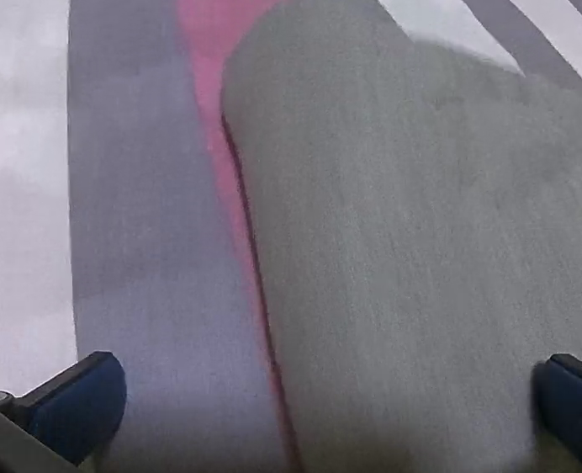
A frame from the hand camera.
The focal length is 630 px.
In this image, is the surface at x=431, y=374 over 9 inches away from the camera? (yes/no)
no

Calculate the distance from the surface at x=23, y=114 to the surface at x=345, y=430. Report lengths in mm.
About 147 millimeters.

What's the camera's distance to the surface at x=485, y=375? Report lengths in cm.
Somewhere near 13.5 centimeters.

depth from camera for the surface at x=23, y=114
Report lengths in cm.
19.8 centimeters, roughly.

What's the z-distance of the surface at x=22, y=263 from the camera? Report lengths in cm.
It's roughly 16.0 centimeters from the lens.

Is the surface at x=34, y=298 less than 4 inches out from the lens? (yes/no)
no

